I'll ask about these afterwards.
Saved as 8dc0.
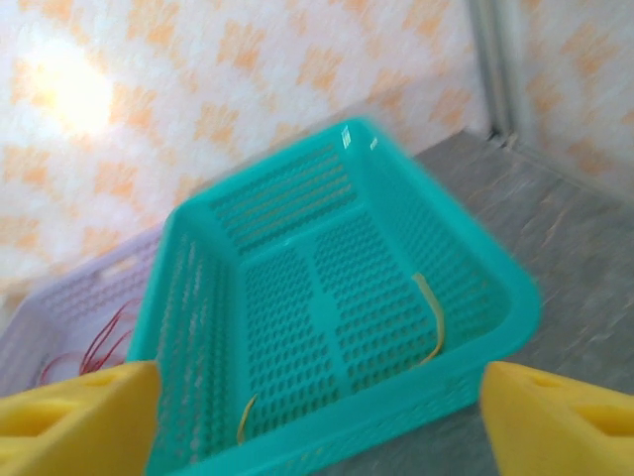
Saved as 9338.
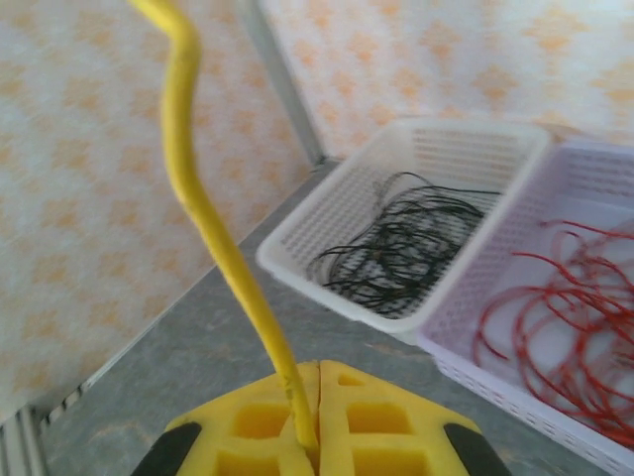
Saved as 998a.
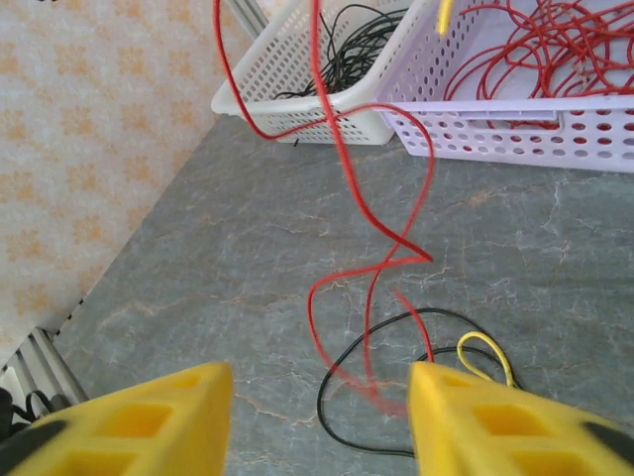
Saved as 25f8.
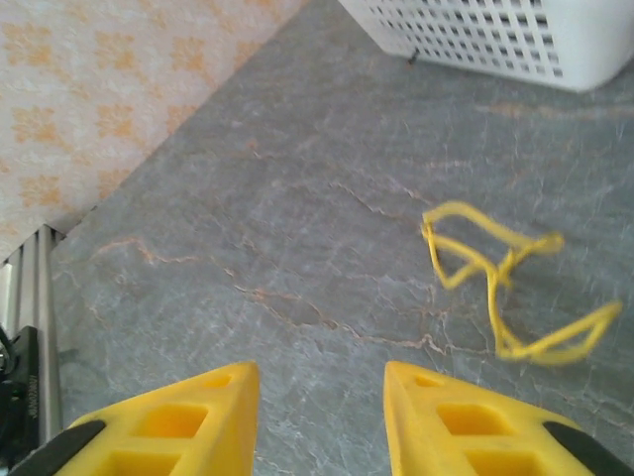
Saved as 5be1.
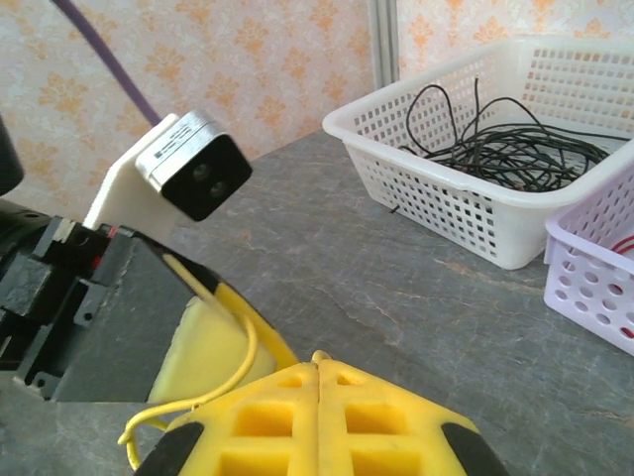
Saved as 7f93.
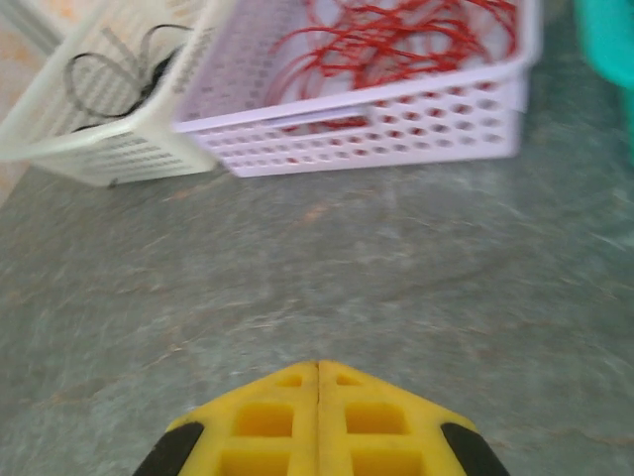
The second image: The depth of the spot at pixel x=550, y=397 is 36 cm.
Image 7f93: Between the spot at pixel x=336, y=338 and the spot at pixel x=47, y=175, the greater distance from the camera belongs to the spot at pixel x=47, y=175.
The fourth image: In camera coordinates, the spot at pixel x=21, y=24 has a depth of 45 cm.
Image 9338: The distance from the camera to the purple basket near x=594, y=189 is 49 cm.
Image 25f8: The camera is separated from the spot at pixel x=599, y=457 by 6 cm.
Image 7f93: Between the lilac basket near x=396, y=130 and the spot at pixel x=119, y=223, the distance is 32 cm.
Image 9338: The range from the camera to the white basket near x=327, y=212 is 59 cm.
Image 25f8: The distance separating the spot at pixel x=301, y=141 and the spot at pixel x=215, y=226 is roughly 11 cm.
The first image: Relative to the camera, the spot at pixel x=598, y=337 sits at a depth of 26 cm.
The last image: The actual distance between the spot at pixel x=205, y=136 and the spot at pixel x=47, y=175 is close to 40 cm.
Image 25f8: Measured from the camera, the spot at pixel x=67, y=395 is 32 cm away.
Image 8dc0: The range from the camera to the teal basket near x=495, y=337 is 18 cm.
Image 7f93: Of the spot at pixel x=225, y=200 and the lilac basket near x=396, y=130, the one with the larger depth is the spot at pixel x=225, y=200.
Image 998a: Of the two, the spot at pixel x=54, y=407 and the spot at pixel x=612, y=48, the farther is the spot at pixel x=54, y=407.
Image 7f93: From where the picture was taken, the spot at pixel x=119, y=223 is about 42 cm away.
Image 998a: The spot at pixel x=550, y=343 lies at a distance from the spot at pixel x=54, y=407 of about 55 cm.
